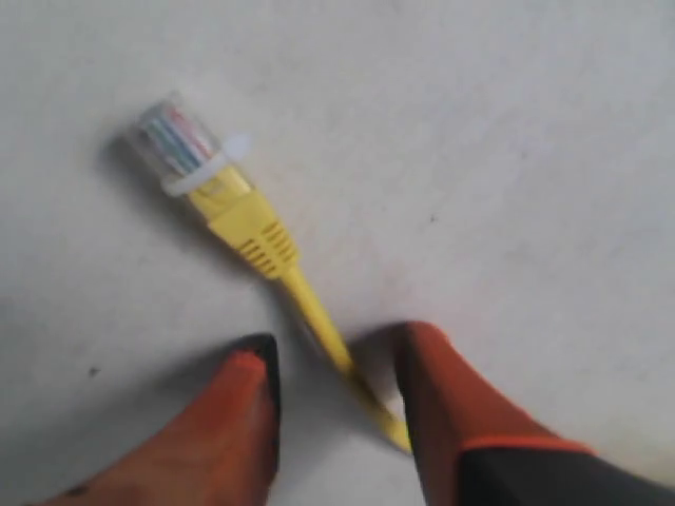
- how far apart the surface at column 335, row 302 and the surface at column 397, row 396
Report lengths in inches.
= 1.4
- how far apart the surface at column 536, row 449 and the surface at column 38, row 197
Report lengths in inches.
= 4.0
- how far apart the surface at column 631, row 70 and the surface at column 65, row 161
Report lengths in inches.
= 4.9
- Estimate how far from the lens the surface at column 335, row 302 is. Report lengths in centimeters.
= 12.8
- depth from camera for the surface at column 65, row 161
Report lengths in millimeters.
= 105
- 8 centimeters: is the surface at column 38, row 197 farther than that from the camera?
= yes
